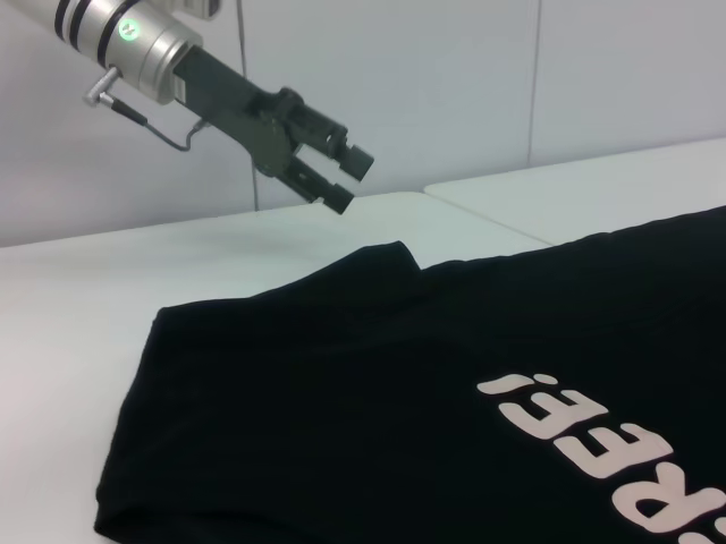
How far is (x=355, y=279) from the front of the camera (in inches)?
20.80

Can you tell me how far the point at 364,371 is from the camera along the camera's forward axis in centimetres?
41.4

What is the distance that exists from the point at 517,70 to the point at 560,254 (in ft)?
1.257

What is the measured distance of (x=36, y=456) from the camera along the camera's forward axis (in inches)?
14.03

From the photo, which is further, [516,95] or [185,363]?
[516,95]

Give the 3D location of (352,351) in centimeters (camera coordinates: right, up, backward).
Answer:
(-1.1, -5.0, -43.7)

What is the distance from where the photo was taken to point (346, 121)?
81.6 cm

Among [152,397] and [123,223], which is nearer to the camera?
[152,397]

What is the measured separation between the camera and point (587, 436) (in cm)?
34.8

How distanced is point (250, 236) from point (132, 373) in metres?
0.282

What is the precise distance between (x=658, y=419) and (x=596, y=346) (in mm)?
86

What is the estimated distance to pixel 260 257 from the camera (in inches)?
25.12

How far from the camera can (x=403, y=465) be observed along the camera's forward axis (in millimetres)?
328

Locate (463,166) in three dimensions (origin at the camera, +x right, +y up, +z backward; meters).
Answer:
(0.124, 0.143, -0.909)

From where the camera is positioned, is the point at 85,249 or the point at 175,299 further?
the point at 85,249

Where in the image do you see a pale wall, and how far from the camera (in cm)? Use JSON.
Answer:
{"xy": [453, 91], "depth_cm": 86.5}

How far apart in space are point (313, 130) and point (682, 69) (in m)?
0.723

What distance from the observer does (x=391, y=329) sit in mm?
465
